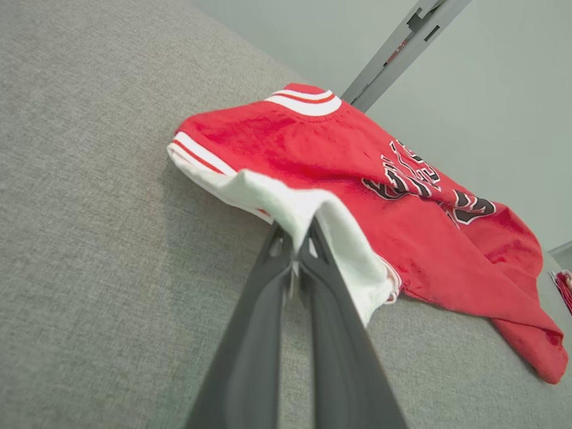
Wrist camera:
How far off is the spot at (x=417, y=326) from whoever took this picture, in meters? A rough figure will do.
0.21 meters.
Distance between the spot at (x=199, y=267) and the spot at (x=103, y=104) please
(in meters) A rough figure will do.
0.12 meters.
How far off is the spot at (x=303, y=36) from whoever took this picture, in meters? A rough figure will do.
0.59 meters.
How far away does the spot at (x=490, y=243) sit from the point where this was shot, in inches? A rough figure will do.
12 inches.
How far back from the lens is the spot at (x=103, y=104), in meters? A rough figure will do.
0.17 meters.
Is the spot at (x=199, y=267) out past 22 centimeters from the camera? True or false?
False.
